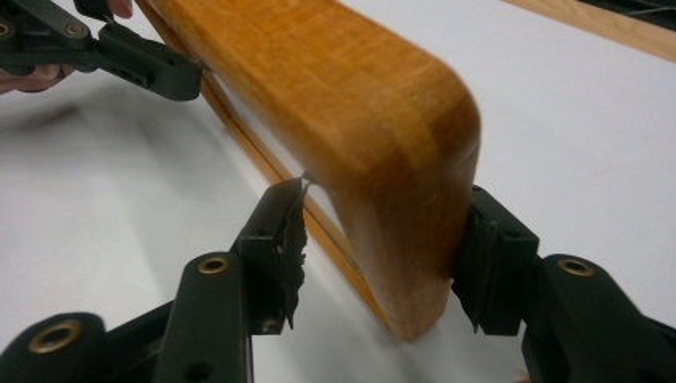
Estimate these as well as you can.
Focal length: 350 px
the wooden bridge-shaped block at [359, 120] further than 30 mm from cam
Yep

From where this photo was taken, how far away is the spot at [349, 307]? Reply in plain English.
It's roughly 148 mm from the lens.

Which is the more faraway one, the spot at [220, 115] or the spot at [490, 307]? Reply in plain English.
Looks like the spot at [220, 115].

